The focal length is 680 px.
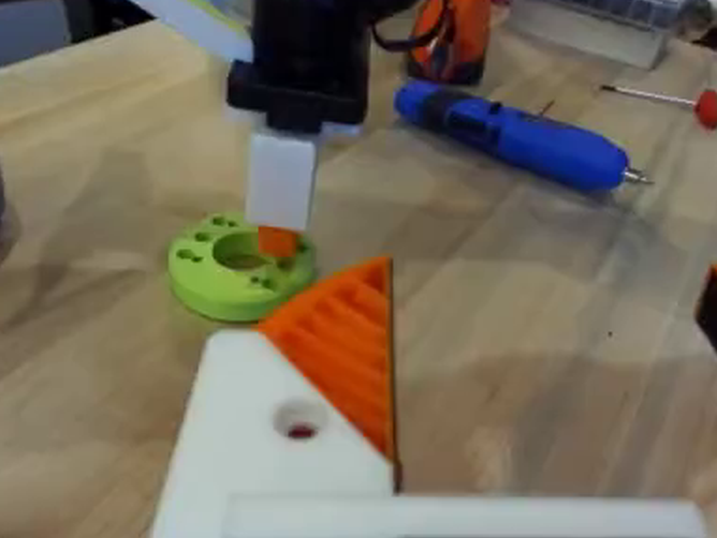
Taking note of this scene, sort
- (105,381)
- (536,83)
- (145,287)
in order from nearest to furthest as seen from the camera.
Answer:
(105,381), (145,287), (536,83)

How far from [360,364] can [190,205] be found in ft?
1.179

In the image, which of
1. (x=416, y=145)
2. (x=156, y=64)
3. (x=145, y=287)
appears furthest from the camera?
(x=156, y=64)

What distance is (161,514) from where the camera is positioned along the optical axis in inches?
4.60

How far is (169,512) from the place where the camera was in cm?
11.7

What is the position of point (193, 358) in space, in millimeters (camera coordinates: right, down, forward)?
(-89, 49, 377)

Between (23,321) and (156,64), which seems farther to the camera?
(156,64)

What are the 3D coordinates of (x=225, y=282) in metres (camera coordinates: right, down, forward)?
(-0.076, 0.007, 0.397)

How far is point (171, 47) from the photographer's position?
701 millimetres

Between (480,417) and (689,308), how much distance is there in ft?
0.605

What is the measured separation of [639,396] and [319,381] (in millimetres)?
288

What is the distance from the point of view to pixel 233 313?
39.3 cm

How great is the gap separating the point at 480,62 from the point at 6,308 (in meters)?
0.494

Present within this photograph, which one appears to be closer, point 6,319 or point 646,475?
point 646,475

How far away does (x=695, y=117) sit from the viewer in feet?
2.264

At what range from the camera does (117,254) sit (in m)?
0.439

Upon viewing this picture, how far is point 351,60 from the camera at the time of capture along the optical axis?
1.061 ft

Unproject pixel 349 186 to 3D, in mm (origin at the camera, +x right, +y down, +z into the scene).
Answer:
(-7, -64, 527)

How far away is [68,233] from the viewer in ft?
1.482

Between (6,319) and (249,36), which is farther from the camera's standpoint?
(6,319)

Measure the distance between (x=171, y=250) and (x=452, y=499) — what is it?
0.339 metres

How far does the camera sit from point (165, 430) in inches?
13.36

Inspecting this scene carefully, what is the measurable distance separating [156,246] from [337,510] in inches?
14.67
